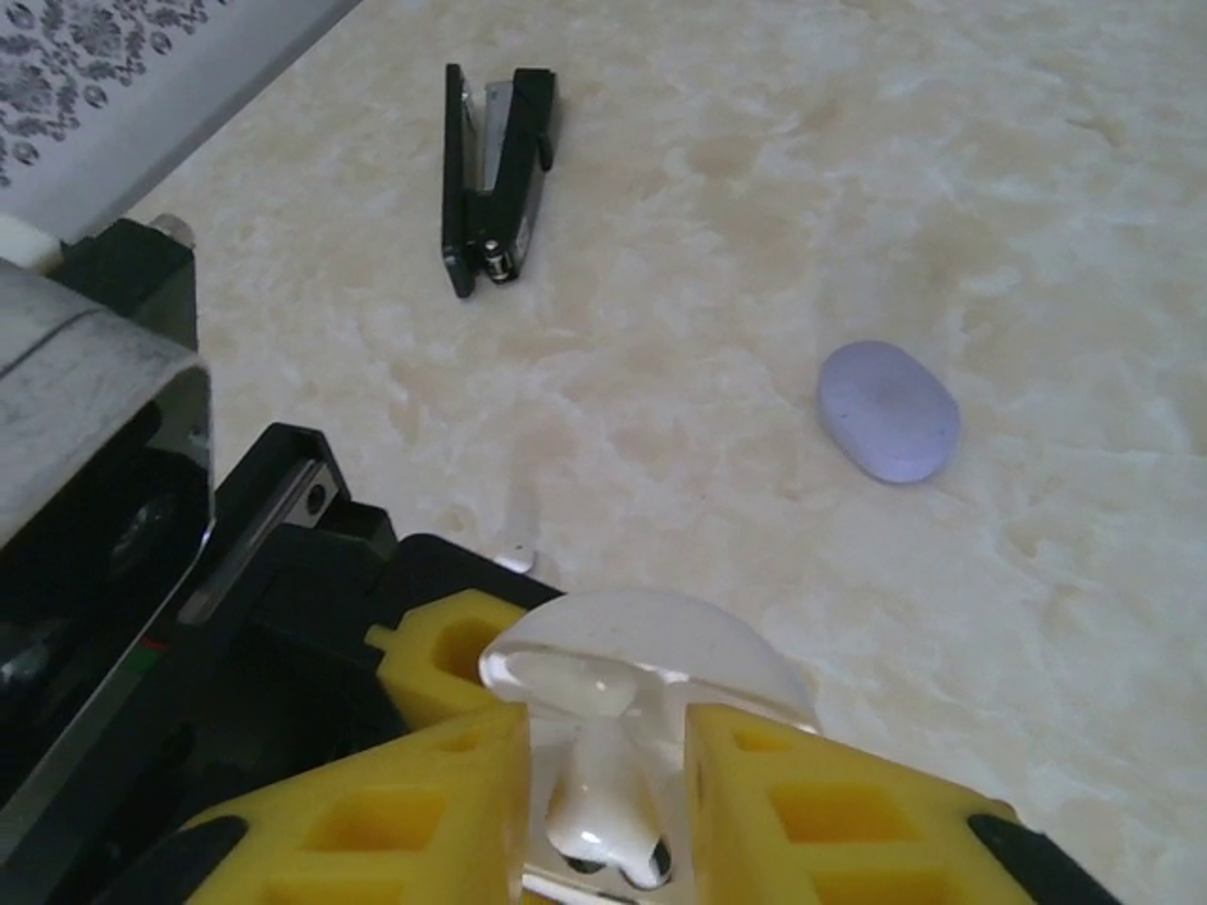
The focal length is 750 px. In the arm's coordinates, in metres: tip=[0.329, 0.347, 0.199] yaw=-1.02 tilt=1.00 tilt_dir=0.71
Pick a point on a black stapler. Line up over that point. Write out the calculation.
Black stapler: pixel (493, 174)
Going straight down, the gripper lands at: (627, 754)
Offset right in the image ≈ -0.096 m
Offset up in the image ≈ 0.316 m
Image right, in the arm's axes = (cos(yaw), sin(yaw)) = (cos(-1.02), sin(-1.02)) = (0.523, -0.852)
Image up, in the arm's axes = (-sin(yaw), cos(yaw)) = (0.852, 0.523)
Move = offset right * image right + offset up * image up = -0.096 * (0.523, -0.852) + 0.316 * (0.852, 0.523) = (0.219, 0.247) m
New position = tip + move = (0.329, 0.347) + (0.219, 0.247) = (0.548, 0.594) m
Length of the move = sqrt(0.219^2 + 0.247^2) = 0.330 m
Lined up to begin with (within 0.02 m)? 0.330 >= 0.02, so no
